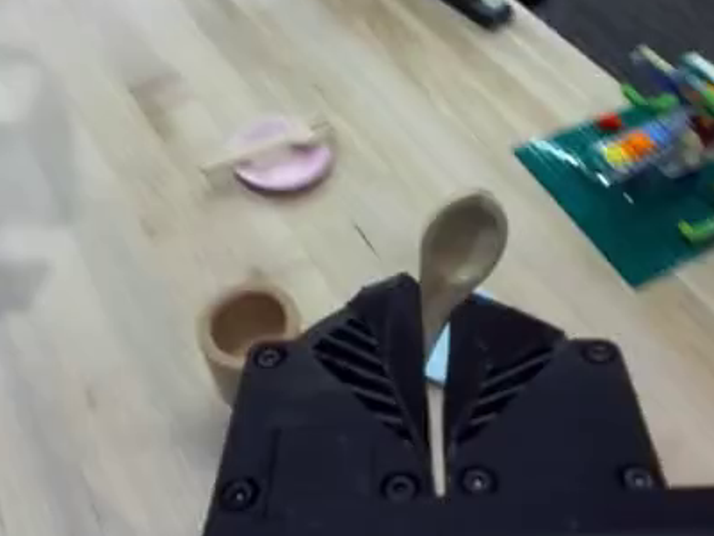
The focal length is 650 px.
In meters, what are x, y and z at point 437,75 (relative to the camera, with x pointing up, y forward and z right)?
(0.177, 0.587, 0.073)

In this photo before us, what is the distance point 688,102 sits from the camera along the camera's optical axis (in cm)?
45.6

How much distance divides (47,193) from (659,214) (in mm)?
468

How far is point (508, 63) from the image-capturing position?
599mm

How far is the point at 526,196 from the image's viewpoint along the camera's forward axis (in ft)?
1.666

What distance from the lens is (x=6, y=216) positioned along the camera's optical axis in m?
0.495

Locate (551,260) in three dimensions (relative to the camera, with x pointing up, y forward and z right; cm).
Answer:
(0.5, 47.3, 14.5)

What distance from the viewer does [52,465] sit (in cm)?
39.4

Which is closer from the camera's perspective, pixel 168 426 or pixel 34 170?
pixel 168 426

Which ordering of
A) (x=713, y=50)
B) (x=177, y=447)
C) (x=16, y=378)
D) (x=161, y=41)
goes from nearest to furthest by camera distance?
1. (x=177, y=447)
2. (x=16, y=378)
3. (x=161, y=41)
4. (x=713, y=50)

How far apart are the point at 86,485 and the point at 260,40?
40.4 centimetres

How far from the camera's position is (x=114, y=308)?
17.81 inches

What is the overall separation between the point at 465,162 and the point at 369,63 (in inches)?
5.67

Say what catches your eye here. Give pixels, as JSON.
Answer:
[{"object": "brown container", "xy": [246, 330]}, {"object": "wooden spoon", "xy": [463, 251]}]

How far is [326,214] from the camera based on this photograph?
19.59 inches

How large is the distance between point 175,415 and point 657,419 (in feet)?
0.989

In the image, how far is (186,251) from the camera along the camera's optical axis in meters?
0.477

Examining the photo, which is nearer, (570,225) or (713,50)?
(570,225)
